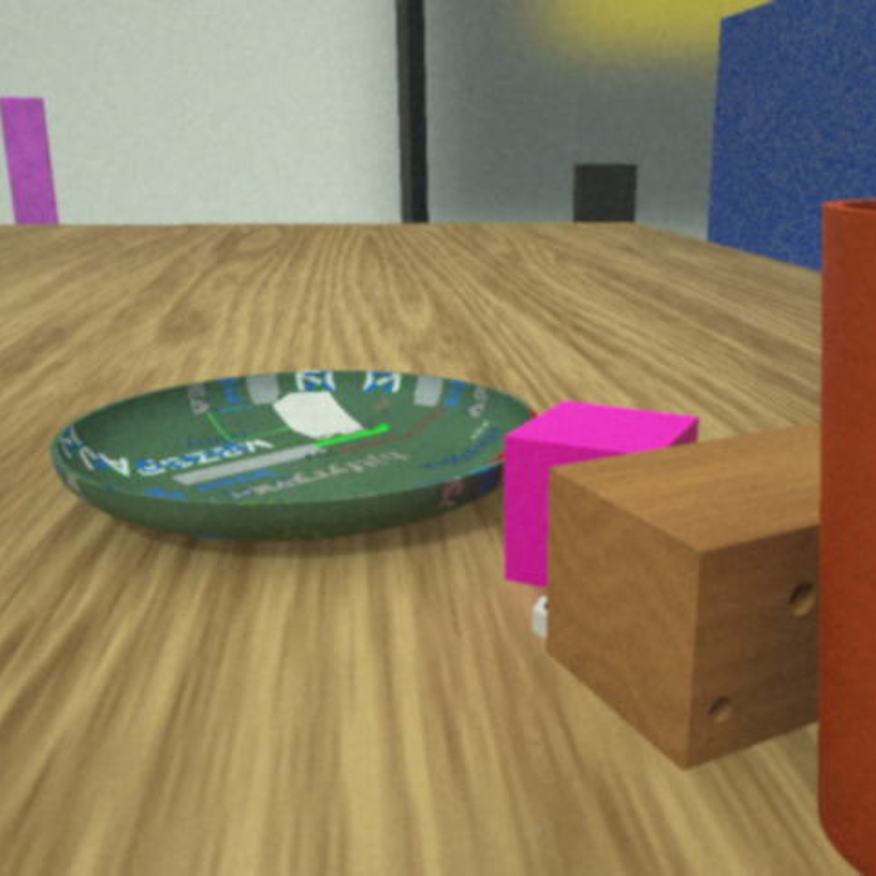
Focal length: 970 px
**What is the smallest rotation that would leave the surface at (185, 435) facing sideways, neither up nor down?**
64 deg.

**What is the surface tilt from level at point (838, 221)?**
85 deg.

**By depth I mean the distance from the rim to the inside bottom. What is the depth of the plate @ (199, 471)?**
0.8in.

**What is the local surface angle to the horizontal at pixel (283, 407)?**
34 deg.

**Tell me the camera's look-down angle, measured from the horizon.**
17 deg.

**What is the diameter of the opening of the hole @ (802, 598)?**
0.3in.

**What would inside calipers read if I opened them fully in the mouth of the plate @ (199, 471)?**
6.7in.

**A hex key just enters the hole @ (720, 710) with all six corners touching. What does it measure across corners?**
0.2in.

